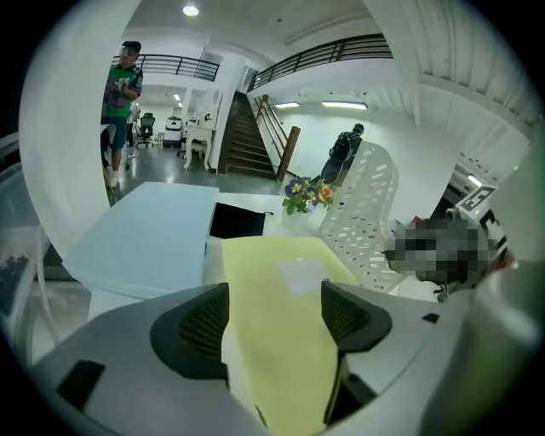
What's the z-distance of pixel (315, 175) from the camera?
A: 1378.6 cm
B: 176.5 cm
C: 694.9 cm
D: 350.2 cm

D

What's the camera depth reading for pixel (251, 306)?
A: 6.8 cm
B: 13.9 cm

B

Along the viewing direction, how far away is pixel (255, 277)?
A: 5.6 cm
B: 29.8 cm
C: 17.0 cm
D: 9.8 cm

C

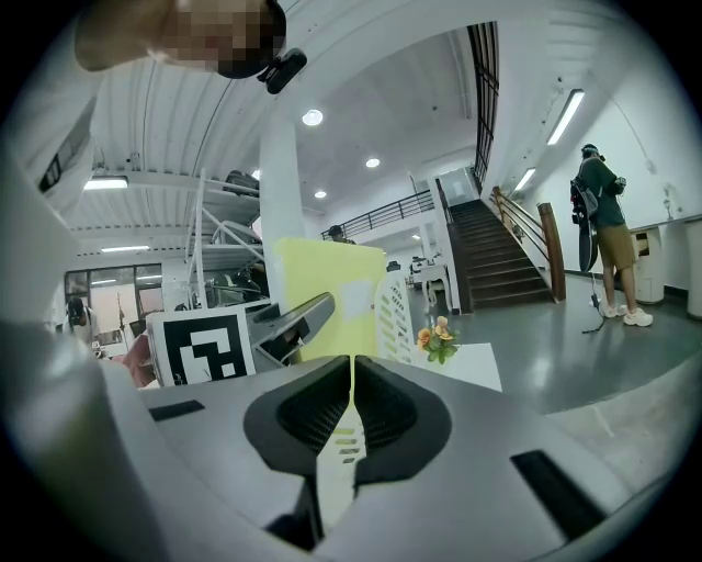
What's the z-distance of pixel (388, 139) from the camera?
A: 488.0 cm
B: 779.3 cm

A

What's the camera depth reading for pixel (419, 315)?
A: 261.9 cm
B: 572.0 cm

A

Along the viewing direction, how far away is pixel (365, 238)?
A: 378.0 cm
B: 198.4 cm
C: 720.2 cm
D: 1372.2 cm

C

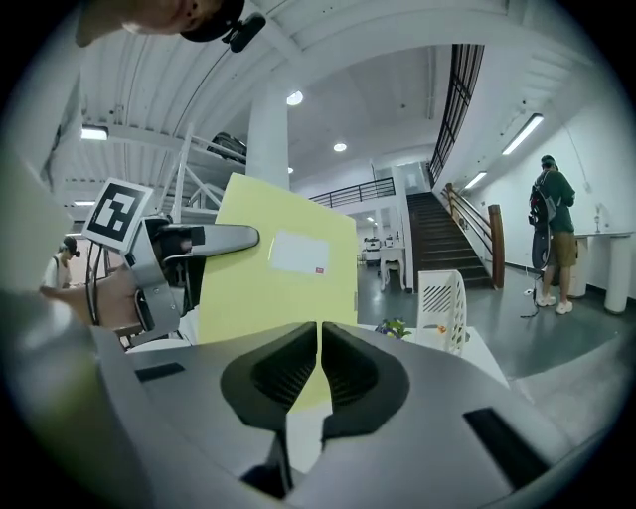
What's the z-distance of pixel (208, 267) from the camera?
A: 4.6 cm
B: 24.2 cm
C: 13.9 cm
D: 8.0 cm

C

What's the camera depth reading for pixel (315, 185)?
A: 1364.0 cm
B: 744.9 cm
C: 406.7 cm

B

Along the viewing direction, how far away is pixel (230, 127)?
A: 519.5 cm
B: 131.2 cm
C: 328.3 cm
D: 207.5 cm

B

